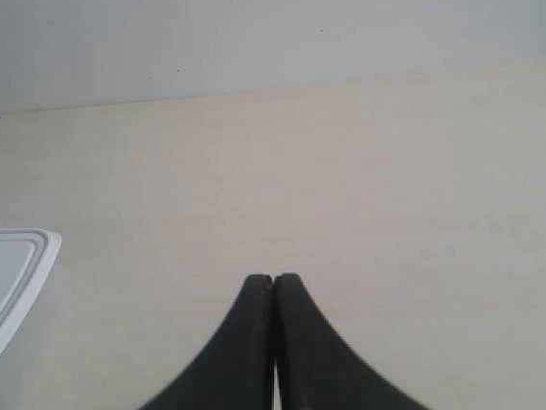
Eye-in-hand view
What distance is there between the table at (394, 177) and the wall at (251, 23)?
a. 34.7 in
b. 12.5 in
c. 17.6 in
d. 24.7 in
b
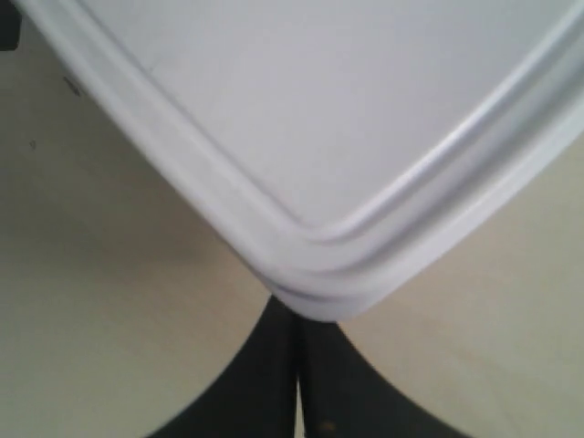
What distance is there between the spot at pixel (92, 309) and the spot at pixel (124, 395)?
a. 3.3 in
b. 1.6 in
b
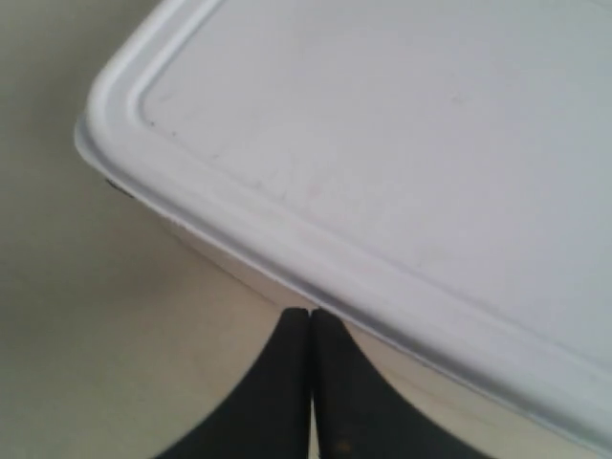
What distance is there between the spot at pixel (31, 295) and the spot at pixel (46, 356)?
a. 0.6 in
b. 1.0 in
b
